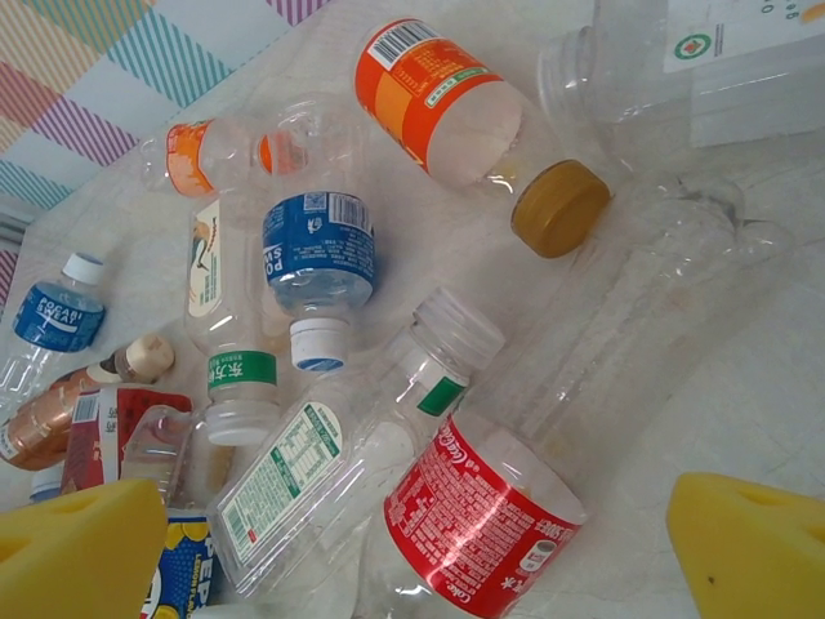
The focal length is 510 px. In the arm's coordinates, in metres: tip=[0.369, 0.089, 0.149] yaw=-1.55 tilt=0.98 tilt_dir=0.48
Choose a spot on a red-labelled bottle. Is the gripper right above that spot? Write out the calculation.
Red-labelled bottle: at (484, 516)
Spot straight below the gripper: (607, 506)
Offset right in the picture ~ -0.025 m
Offset up in the picture ~ -0.003 m
Picture right, in the arm's axes = (cos(yaw), sin(yaw)) = (cos(-1.55), sin(-1.55)) = (0.021, -1.000)
Picture up, in the arm's axes = (-sin(yaw), cos(yaw)) = (1.000, 0.021)
Move = offset right * picture right + offset up * picture up = -0.025 * (0.021, -1.000) + (-0.003) * (1.000, 0.021) = (-0.004, 0.025) m
Target = tip + move = (0.369, 0.089) + (-0.004, 0.025) = (0.365, 0.114) m
Distance to move = sqrt((-0.004)**2 + 0.025**2) = 0.025 m
Lined up (within 0.02 m)? 0.025 >= 0.02, so no
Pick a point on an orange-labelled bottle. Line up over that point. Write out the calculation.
Orange-labelled bottle: at (451, 110)
Spot straight below the gripper: (607, 506)
Offset right in the picture ~ -0.029 m
Offset up in the picture ~ 0.168 m
Picture right, in the arm's axes = (cos(yaw), sin(yaw)) = (cos(-1.55), sin(-1.55)) = (0.021, -1.000)
Picture up, in the arm's axes = (-sin(yaw), cos(yaw)) = (1.000, 0.021)
Move = offset right * picture right + offset up * picture up = -0.029 * (0.021, -1.000) + 0.168 * (1.000, 0.021) = (0.167, 0.033) m
Target = tip + move = (0.369, 0.089) + (0.167, 0.033) = (0.536, 0.122) m
Distance to move = sqrt(0.167**2 + 0.033**2) = 0.170 m
Lined up to begin with (within 0.02 m)? 0.170 >= 0.02, so no
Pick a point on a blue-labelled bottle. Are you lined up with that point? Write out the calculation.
Blue-labelled bottle: at (320, 258)
Spot straight below the gripper: (607, 506)
Offset right in the picture ~ -0.112 m
Offset up in the picture ~ 0.119 m
Picture right, in the arm's axes = (cos(yaw), sin(yaw)) = (cos(-1.55), sin(-1.55)) = (0.021, -1.000)
Picture up, in the arm's axes = (-sin(yaw), cos(yaw)) = (1.000, 0.021)
Move = offset right * picture right + offset up * picture up = -0.112 * (0.021, -1.000) + 0.119 * (1.000, 0.021) = (0.117, 0.114) m
Target = tip + move = (0.369, 0.089) + (0.117, 0.114) = (0.486, 0.203) m
Distance to move = sqrt(0.117**2 + 0.114**2) = 0.163 m
Lined up (within 0.02 m)? 0.163 >= 0.02, so no
